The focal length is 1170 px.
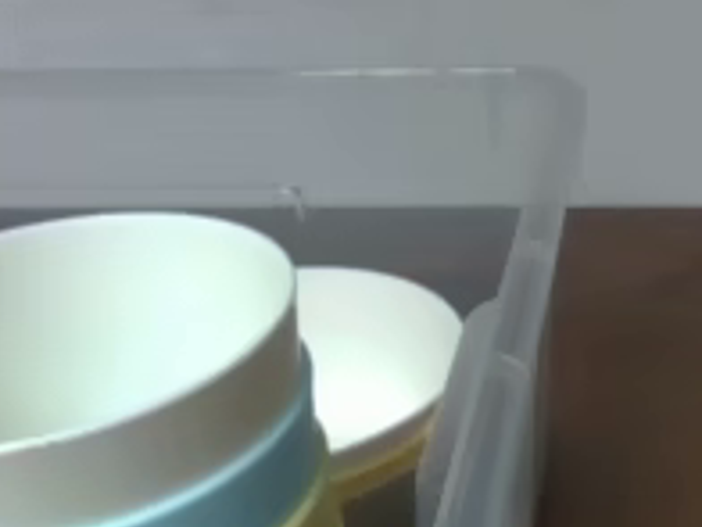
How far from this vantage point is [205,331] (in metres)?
0.200

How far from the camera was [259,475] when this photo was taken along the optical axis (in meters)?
0.181

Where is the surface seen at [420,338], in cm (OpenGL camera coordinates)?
(2.1, -2.2, -34.4)

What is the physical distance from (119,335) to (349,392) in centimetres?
14.0

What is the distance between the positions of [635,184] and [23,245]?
0.425m

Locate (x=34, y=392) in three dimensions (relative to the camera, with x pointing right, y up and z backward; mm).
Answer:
(-51, -22, -207)

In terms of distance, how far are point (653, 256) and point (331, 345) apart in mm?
237

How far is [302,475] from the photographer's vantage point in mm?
193

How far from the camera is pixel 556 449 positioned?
413mm

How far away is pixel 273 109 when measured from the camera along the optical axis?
39.3 centimetres

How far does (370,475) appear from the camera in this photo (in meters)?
0.309

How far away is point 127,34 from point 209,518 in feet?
1.590

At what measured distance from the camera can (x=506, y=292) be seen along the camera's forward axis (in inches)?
9.28

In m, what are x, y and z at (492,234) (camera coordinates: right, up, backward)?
(0.047, 0.009, -0.383)

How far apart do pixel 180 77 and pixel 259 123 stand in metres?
0.029

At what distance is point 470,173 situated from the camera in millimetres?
379

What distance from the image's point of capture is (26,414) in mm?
207

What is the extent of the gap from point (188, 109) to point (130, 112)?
1.9cm
